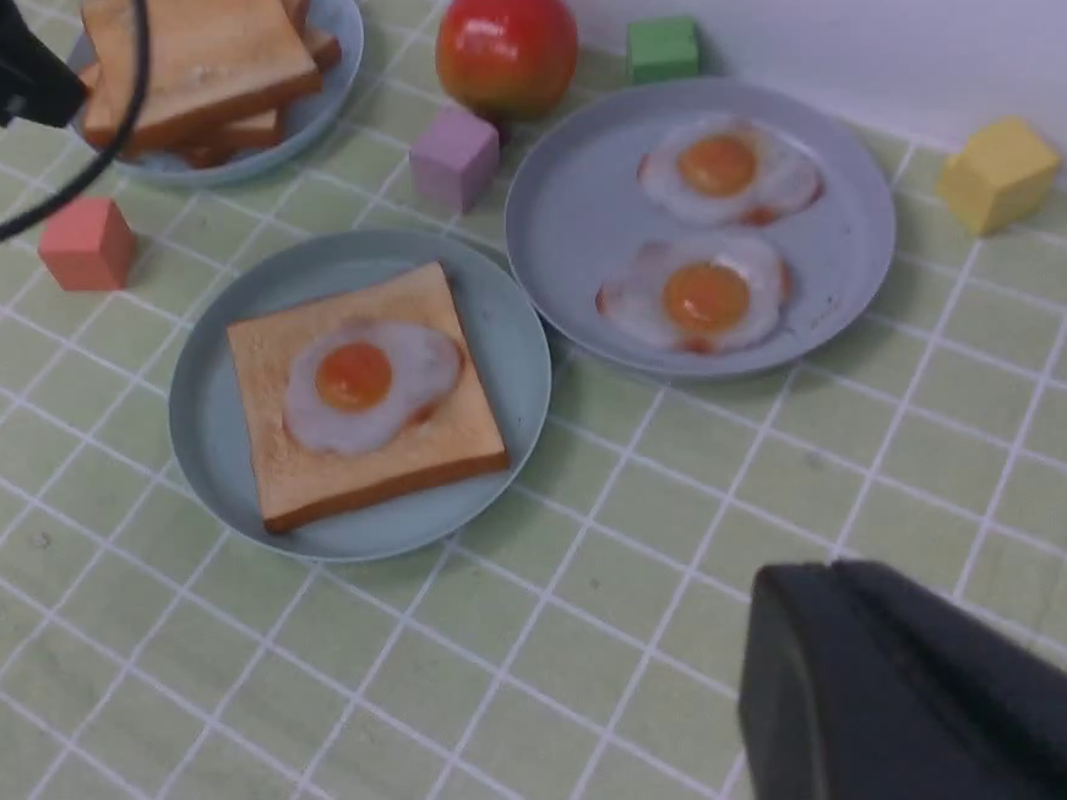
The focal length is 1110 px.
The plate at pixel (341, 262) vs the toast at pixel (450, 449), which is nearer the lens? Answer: toast
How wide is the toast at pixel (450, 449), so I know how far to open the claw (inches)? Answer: 4.5
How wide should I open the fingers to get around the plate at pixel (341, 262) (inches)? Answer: 7.5
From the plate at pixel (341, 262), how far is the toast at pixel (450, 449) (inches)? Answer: 5.6
